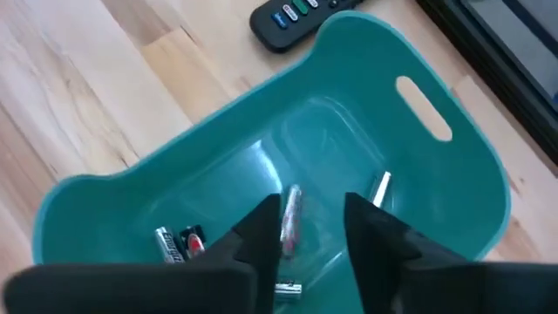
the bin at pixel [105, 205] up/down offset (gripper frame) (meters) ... down 0.022
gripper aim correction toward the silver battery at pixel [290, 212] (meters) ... left 0.006 and down 0.049
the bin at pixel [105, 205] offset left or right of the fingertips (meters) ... left 0.108
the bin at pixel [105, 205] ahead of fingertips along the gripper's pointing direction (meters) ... 0.038
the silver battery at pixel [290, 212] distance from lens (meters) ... 0.199
